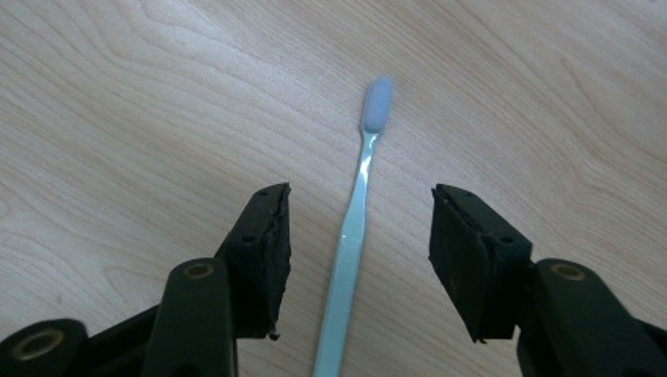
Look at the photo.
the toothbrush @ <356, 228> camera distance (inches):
6.8
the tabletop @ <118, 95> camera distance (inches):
6.6
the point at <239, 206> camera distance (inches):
6.7
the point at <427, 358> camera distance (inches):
7.0
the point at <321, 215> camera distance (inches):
6.9
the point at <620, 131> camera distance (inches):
7.3
